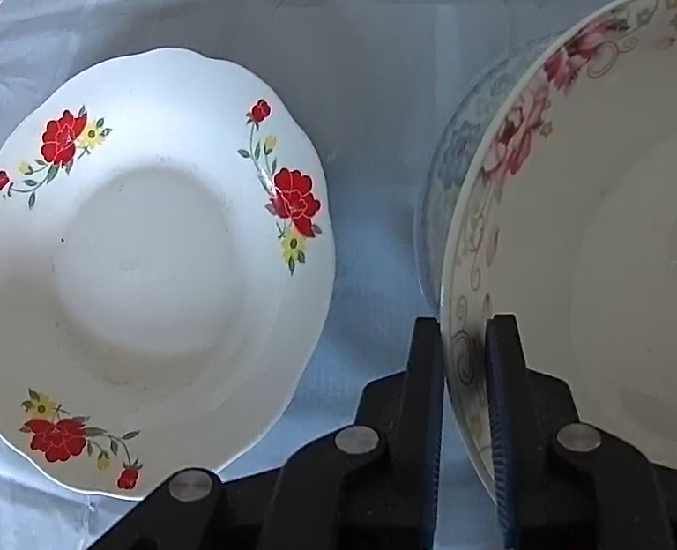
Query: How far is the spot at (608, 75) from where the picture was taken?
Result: I'd say 12.2 centimetres.
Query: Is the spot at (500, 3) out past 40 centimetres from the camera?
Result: no
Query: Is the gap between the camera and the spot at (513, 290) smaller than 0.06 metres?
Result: no
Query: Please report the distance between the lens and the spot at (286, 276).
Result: It's roughly 19.1 centimetres from the lens.
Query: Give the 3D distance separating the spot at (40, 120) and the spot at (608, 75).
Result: The distance is about 23.4 centimetres.
